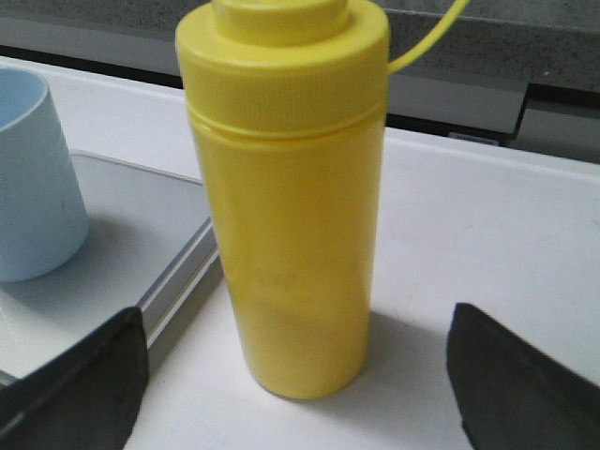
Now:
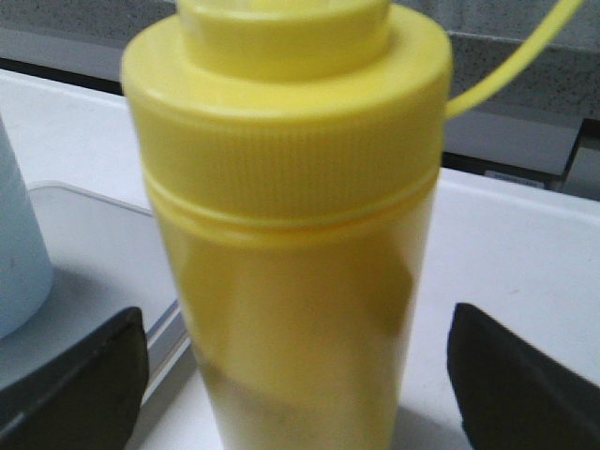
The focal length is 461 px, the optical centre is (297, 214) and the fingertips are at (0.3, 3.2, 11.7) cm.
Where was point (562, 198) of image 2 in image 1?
[513, 152]
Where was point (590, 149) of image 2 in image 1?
[536, 110]
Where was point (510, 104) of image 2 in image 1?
[466, 73]
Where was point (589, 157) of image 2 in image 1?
[535, 116]
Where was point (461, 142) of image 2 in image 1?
[427, 108]
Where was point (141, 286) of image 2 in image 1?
[163, 228]
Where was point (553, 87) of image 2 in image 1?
[500, 57]
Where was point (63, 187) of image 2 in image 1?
[92, 156]
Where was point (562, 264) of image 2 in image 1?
[510, 205]
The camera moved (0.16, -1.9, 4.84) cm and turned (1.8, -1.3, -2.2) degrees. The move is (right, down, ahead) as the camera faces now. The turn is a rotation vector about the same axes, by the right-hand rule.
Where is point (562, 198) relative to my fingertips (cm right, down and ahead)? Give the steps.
Match in image 1: (513, 152)
Lens distortion: small
Corrected for the turn = (513, 152) rotated by (-1.8, 1.3, 2.2) degrees = (527, 175)
Shift in x = 527 - 562 = -35 px
Pixels from centre = 527 - 297 = 230 px
Depth = (focal length * move right - pixels from centre * move ahead) / shift = (461 * 0.16 - 230 * 4.84) / (-35) = (73.76 - 1113.2) / (-35) = -1039.44 / (-35) = 29.7 cm
Right of the camera ~ 16.9 cm
Down from the camera ~ -1.0 cm
Offset = (right, down, depth) - fingertips = (16.9, -1.0, 29.7) - (0.3, 3.2, 11.7) = (16.6, -4.2, 18.0) cm
Would the fingertips close on that exact spot? no
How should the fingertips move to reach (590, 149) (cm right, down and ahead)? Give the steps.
Match in image 1: (536, 110)
Lens distortion: small
Corrected for the turn = (536, 110) rotated by (-1.8, 1.3, 2.2) degrees = (551, 133)
Shift in x = 551 - 590 = -39 px
Pixels from centre = 551 - 297 = 254 px
Depth = (focal length * move right - pixels from centre * move ahead) / shift = (461 * 0.16 - 254 * 4.84) / (-39) = (73.76 - 1229.36) / (-39) = -1155.6 / (-39) = 29.6 cm
Right of the camera ~ 18.6 cm
Down from the camera ~ -4.1 cm
Offset = (right, down, depth) - fingertips = (18.6, -4.1, 29.6) - (0.3, 3.2, 11.7) = (18.3, -7.3, 17.9) cm
Would the fingertips close on that exact spot? no
